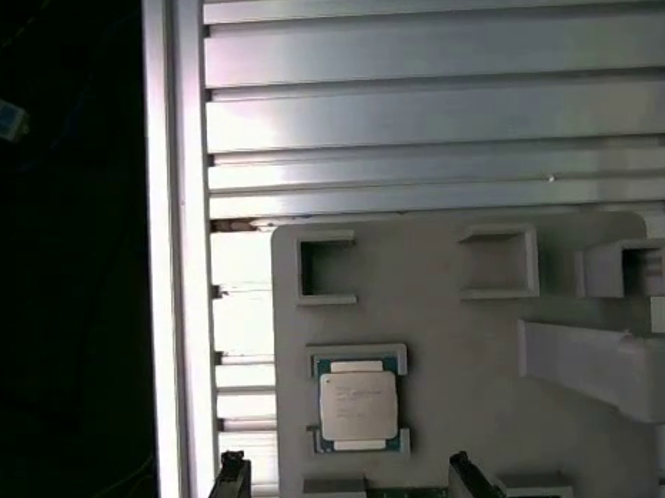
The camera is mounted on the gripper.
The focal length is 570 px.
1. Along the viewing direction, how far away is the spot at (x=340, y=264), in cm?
Estimated at 33.1 cm.
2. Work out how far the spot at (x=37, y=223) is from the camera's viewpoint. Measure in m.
1.164 m from the camera.
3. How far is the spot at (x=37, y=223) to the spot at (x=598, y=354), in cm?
Roughly 119.3 cm in a straight line.
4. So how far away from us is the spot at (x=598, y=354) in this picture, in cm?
About 21.9 cm.
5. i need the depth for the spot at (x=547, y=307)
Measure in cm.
Its depth is about 32.8 cm.
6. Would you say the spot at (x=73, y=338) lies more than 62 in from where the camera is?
No
